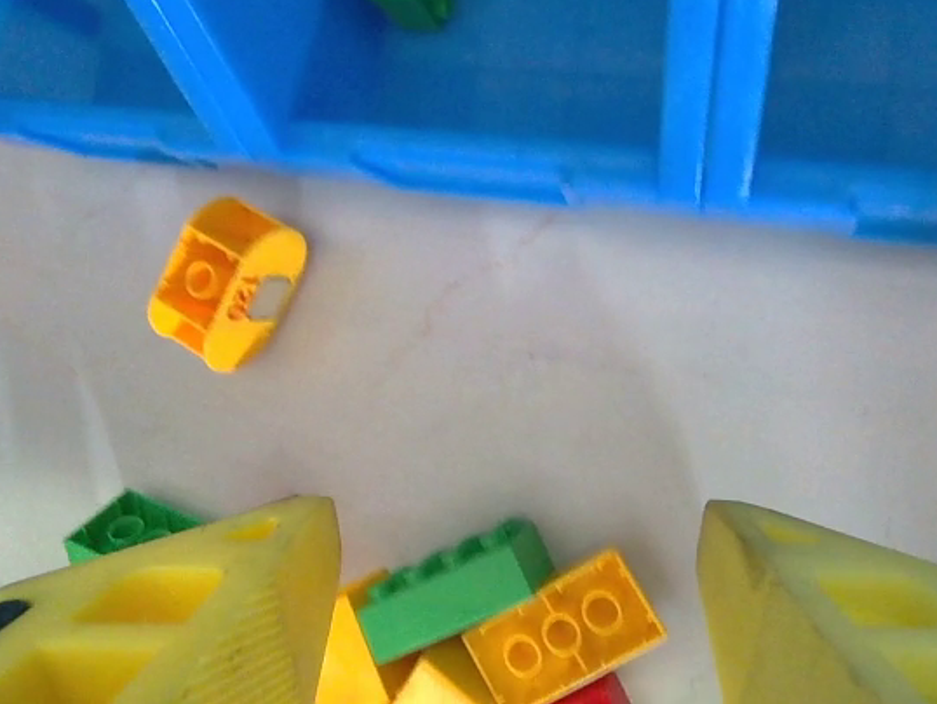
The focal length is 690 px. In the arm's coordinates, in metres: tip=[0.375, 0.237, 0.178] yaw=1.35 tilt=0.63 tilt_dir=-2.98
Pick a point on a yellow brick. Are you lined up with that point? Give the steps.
Yellow brick: pixel (589, 619)
Going straight down, the gripper lands at: (633, 429)
Gap right in the image ≈ -0.013 m
Gap up in the image ≈ -0.060 m
Image right, in the arm's axes = (cos(yaw), sin(yaw)) = (cos(1.35), sin(1.35)) = (0.219, 0.976)
Image up, in the arm's axes = (-sin(yaw), cos(yaw)) = (-0.976, 0.219)
Move = gap right × image right + gap up × image up = -0.013 × (0.219, 0.976) + (-0.060) × (-0.976, 0.219) = (0.056, -0.026) m
Goal = tip + move = (0.375, 0.237) + (0.056, -0.026) = (0.431, 0.211) m
Distance to move = √(0.056² + (-0.026)²) = 0.062 m
Lined up (within 0.02 m)? 0.062 ≥ 0.02, so no
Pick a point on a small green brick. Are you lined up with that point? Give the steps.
Small green brick: pixel (133, 521)
Going straight down, the gripper lands at: (633, 429)
Gap right in the image ≈ -0.205 m
Gap up in the image ≈ -0.043 m
Image right, in the arm's axes = (cos(yaw), sin(yaw)) = (cos(1.35), sin(1.35)) = (0.219, 0.976)
Image up, in the arm's axes = (-sin(yaw), cos(yaw)) = (-0.976, 0.219)
Move = gap right × image right + gap up × image up = -0.205 × (0.219, 0.976) + (-0.043) × (-0.976, 0.219) = (-0.003, -0.209) m
Goal = tip + move = (0.375, 0.237) + (-0.003, -0.209) = (0.372, 0.028) m
Distance to move = √((-0.003)² + (-0.209)²) = 0.209 m
Lined up (within 0.02 m)? 0.209 ≥ 0.02, so no
